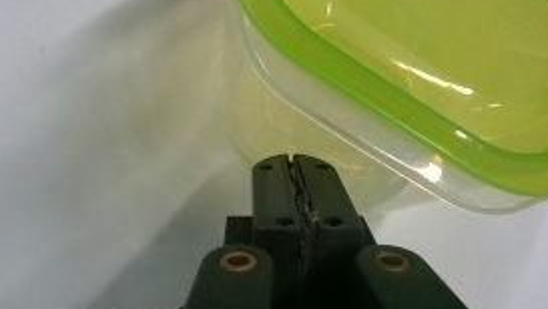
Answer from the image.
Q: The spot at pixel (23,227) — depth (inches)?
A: 4.0 inches.
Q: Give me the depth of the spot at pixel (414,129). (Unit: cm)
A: 10.2 centimetres.
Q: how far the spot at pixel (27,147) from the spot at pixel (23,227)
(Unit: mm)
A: 22 millimetres.
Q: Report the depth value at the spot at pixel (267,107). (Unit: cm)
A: 13.6 centimetres.
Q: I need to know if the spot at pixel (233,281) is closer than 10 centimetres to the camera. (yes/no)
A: Yes.
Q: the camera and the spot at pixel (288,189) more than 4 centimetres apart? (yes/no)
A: Yes.
